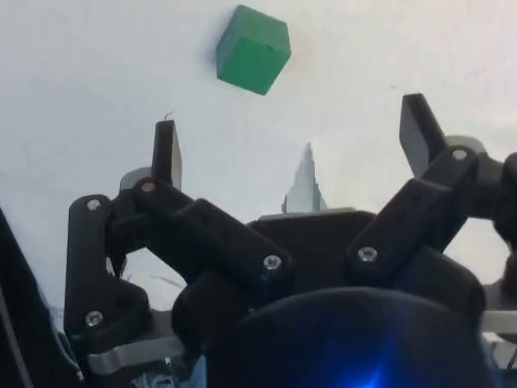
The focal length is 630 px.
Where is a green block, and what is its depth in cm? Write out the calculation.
Pixel: (254, 45)
Opposite edges: (239, 86), (267, 16)
Apparent span = √((267 − 239)² + (86 − 16)²) = 75 px
True span ≈ 6.6 cm
Depth = focal length × true span ÷ apparent span = 630 × 6.6 ÷ 75 = 55.4 cm
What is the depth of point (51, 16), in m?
0.584
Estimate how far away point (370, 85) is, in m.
0.628
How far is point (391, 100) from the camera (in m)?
0.642
